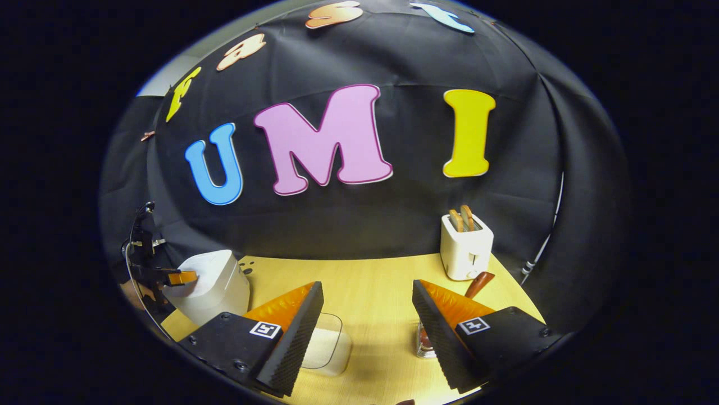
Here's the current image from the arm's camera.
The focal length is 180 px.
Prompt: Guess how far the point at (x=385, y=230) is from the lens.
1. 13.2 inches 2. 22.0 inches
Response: 2

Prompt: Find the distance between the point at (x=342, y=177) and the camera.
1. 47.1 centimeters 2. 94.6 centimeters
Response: 1

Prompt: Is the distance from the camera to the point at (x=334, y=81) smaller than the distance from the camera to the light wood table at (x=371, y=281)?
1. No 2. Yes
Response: 2

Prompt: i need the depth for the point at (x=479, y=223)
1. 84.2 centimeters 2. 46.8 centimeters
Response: 2

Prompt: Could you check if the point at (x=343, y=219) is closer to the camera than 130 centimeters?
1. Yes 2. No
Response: 1

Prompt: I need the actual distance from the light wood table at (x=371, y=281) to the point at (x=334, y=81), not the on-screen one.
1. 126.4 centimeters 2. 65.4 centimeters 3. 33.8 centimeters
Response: 2

